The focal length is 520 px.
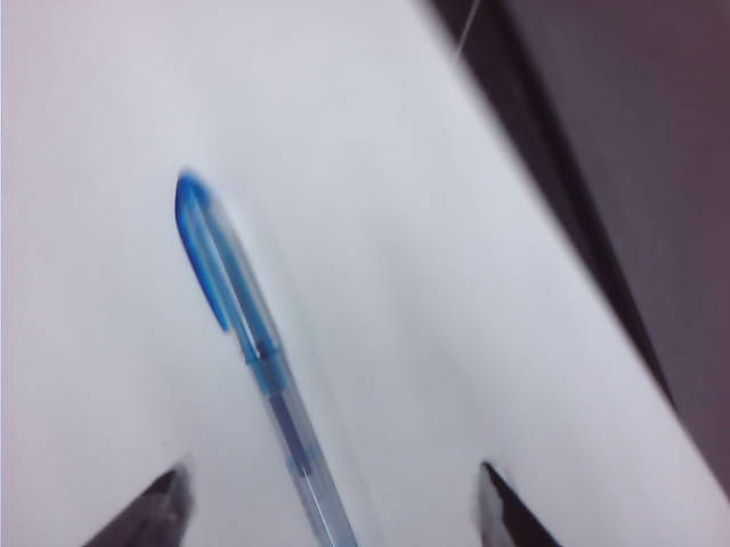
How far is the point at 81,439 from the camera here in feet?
0.59

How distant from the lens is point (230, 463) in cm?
18.4

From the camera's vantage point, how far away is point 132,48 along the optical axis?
0.616 ft

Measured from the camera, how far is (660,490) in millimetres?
193

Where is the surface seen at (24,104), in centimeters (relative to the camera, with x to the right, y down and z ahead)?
(-12.3, -5.9, 18.4)

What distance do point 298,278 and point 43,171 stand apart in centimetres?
9.7

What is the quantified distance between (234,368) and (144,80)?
0.11 metres

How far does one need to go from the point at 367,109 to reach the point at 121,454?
0.15 m

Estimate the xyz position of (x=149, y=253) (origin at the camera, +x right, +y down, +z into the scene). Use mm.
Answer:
(-78, -6, 184)

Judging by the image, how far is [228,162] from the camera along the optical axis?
0.19m

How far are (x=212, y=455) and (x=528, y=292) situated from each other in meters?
0.13

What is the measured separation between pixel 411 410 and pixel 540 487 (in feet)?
0.18

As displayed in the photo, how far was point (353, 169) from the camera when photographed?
0.19 meters

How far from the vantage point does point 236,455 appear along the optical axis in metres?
0.18

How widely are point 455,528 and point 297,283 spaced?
0.346 feet

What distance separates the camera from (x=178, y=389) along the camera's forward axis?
0.602 ft

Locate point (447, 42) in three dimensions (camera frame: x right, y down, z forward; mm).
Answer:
(28, -85, 194)

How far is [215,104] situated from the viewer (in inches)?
7.41
